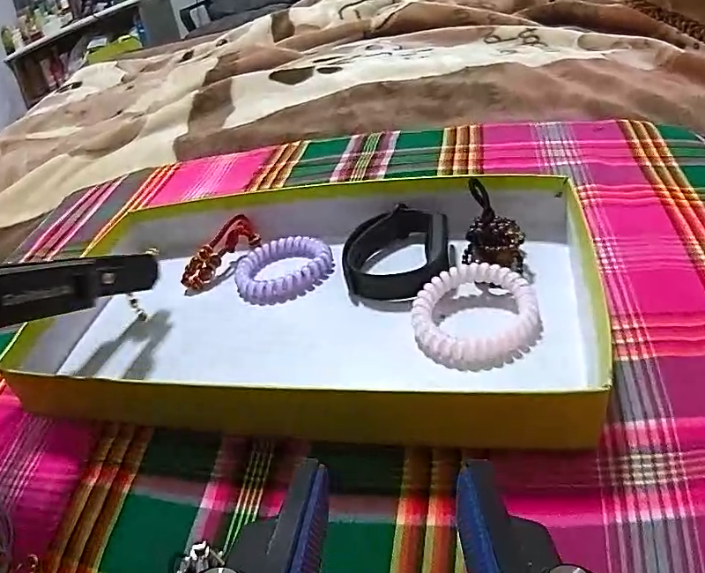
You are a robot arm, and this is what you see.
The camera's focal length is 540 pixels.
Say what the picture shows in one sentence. Robot grippers are around a shallow box of bands and beaded accessories on a colorful plaid cloth.
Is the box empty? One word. No
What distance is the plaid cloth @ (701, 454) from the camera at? 16.0 cm
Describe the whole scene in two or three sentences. A shallow yellow-green box with a white interior sits on a bright pink and green plaid cloth, holding coiled bands in purple and pale pink, a black wristband and some beaded items. A black gripper reaches in from the left with a small beaded strand, and two more gripper fingers show at the bottom. Behind the box is a brown and cream blanket, with a cluttered shelf at the upper left.
